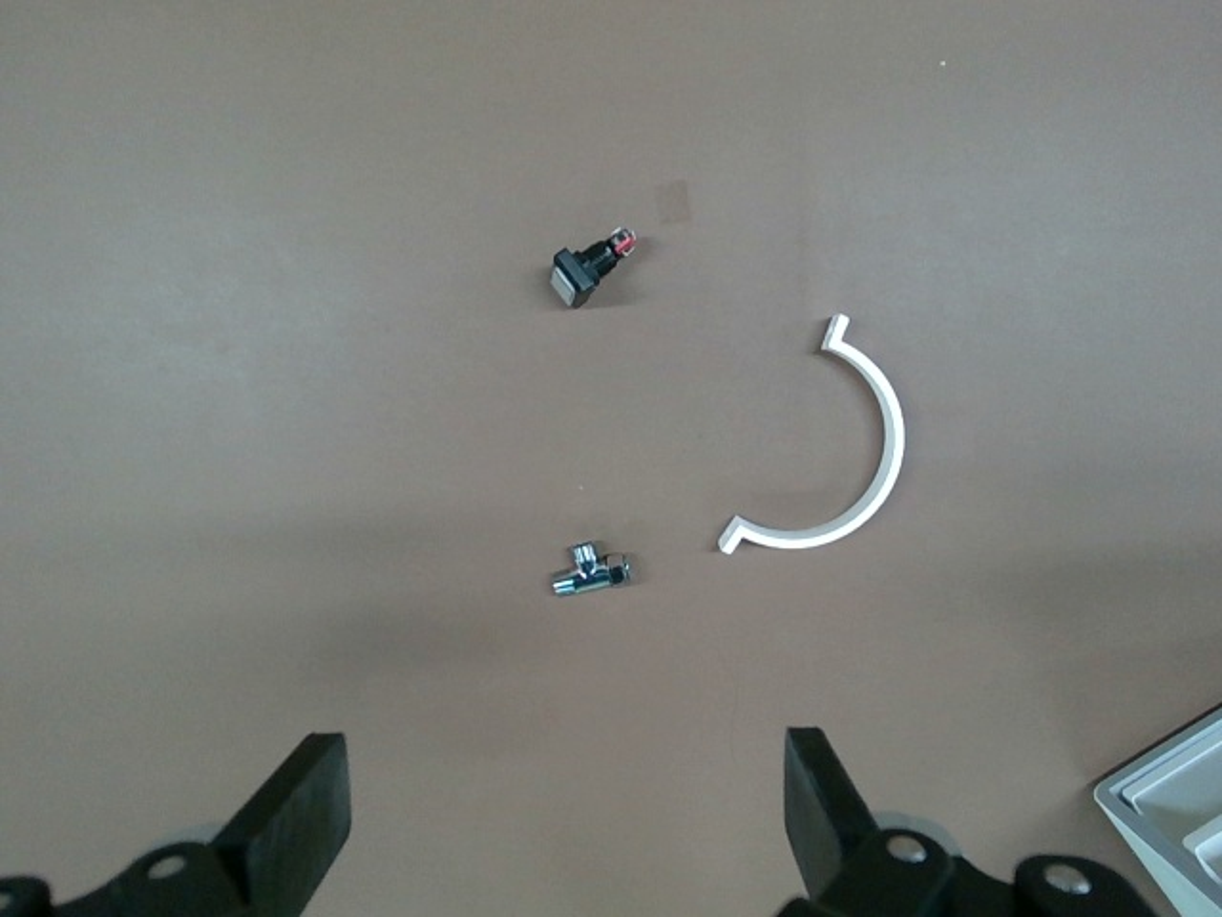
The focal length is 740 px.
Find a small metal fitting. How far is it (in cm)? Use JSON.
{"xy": [592, 572], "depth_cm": 56.5}
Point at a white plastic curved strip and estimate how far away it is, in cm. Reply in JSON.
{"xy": [739, 530], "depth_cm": 55.7}
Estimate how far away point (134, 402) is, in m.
0.579
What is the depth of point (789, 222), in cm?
54.3
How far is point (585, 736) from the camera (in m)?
0.599
